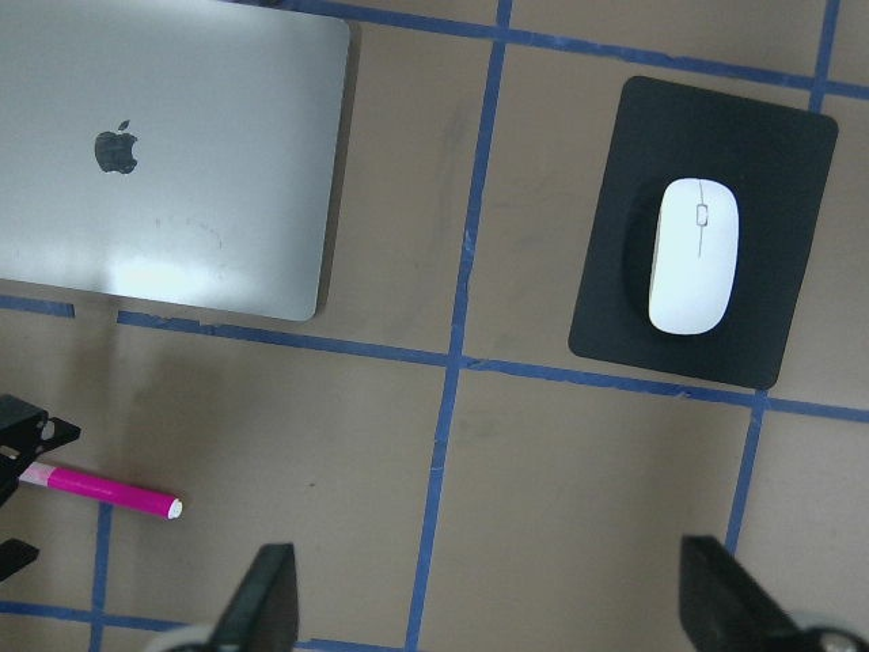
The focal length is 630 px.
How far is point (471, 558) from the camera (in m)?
0.49
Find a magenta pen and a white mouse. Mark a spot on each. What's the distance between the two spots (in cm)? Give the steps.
Magenta pen: pixel (68, 481), depth: about 46.4 cm
White mouse: pixel (698, 220), depth: about 44.2 cm
Gap in the image plane: about 49.6 cm
Depth gap = 46.4 - 44.2 = 2.2 cm
Total distance = sqrt(gap in the image plane^2 + depth gap^2) = sqrt(49.6^2 + 2.2^2) = 49.6 cm
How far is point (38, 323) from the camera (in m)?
0.46
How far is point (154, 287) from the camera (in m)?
0.46
